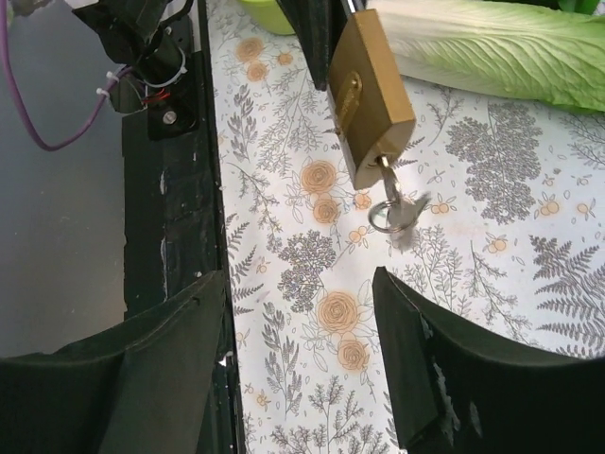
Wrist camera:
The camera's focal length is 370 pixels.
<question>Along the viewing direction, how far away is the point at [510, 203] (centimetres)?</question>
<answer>35.1 centimetres</answer>
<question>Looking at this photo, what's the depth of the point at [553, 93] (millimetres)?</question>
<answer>332 millimetres</answer>
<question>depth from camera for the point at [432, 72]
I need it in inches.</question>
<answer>14.7 inches</answer>
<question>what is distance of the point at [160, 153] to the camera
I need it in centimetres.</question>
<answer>47.5 centimetres</answer>
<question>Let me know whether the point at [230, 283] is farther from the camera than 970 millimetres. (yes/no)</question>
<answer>no</answer>
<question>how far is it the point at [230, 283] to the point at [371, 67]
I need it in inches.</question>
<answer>12.5 inches</answer>
